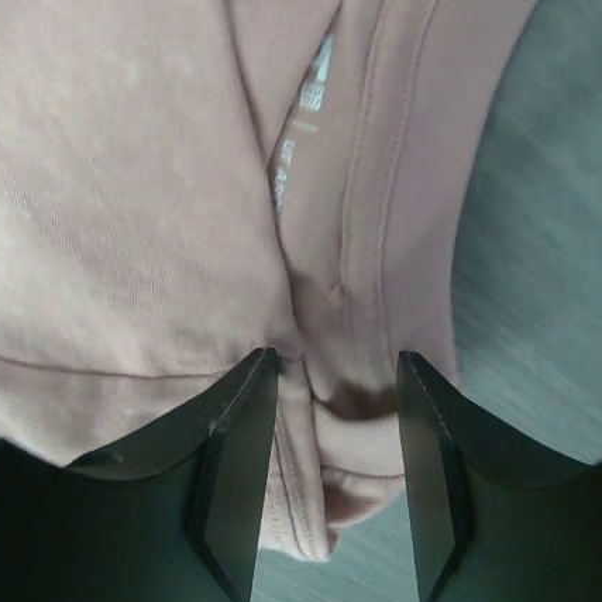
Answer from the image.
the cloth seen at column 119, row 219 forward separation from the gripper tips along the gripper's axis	1.8 centimetres.
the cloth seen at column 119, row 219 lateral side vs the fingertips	Left.
